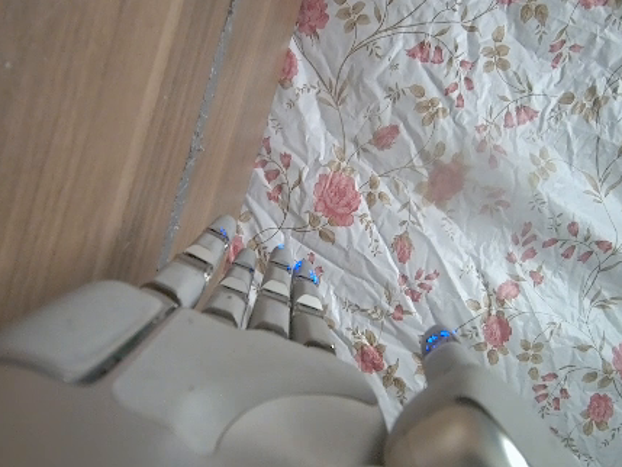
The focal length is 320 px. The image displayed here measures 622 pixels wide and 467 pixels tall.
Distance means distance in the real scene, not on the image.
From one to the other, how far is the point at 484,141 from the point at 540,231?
0.532 ft

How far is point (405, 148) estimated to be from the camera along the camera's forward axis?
53.0 centimetres

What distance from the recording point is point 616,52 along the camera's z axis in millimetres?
518

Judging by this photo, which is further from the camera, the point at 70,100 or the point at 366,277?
the point at 366,277

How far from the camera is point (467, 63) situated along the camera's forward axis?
520 mm

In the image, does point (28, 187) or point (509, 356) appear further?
point (509, 356)

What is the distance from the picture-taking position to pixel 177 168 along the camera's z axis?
0.237 m

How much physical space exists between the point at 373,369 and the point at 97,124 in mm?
499

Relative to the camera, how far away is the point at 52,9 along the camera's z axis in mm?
109

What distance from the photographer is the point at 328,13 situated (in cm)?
52.2

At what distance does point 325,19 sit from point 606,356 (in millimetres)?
673

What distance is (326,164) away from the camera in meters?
0.528

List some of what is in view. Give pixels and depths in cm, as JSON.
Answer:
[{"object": "flowered cloth", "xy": [525, 155], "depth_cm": 53.0}]

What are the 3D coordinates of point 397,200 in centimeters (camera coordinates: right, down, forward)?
(13.9, -4.7, 53.4)

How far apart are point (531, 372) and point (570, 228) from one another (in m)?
0.222

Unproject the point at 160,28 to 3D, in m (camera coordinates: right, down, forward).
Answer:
(-0.078, -0.097, 0.171)

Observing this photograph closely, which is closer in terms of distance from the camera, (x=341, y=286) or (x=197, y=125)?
(x=197, y=125)

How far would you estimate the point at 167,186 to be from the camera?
0.227m
